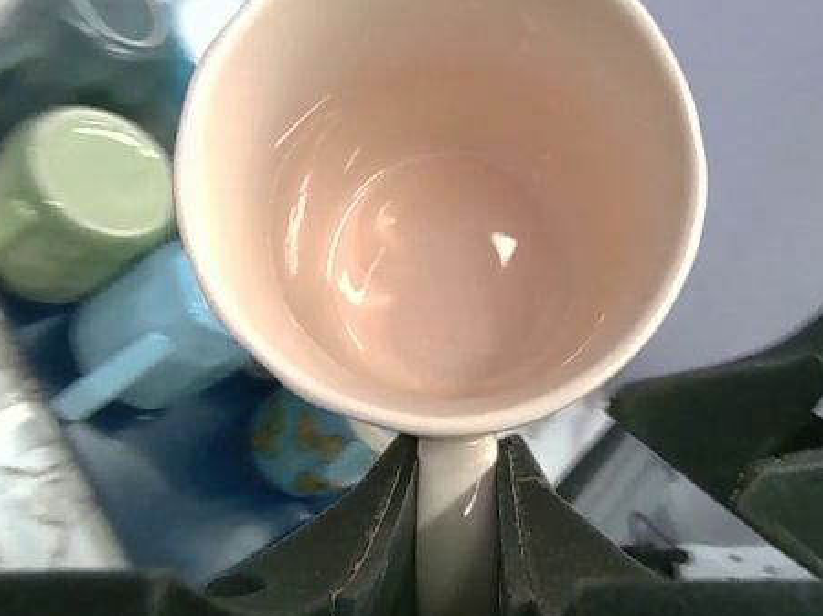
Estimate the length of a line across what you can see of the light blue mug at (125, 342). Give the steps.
True size ≈ 7.6 cm
Endpoints: (96, 294), (165, 406)
Size in pixels = √((165 − 96)² + (406 − 294)²) = 132 px
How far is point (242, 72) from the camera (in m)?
0.12
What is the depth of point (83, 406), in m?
0.38
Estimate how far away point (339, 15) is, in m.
0.12
